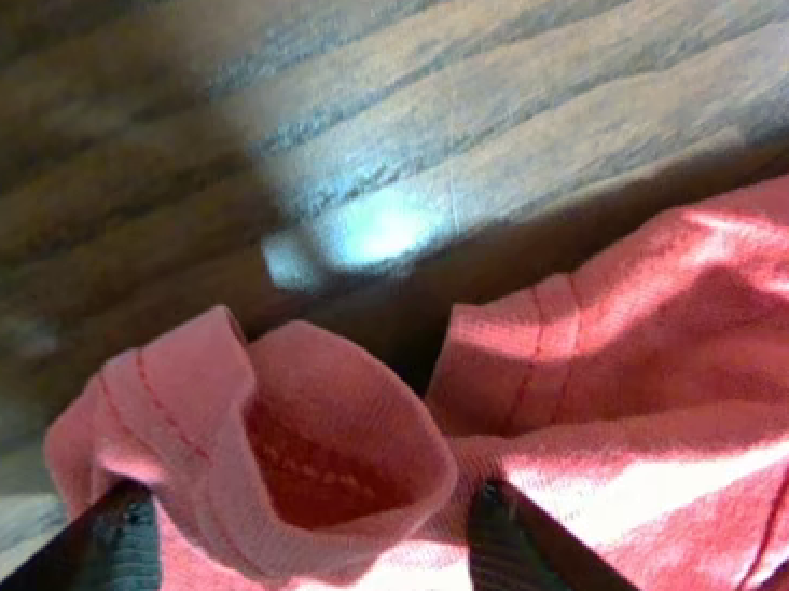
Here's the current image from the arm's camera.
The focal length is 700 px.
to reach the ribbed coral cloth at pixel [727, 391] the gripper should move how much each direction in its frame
Right: 69 millimeters, up: 3 millimeters and forward: 24 millimeters

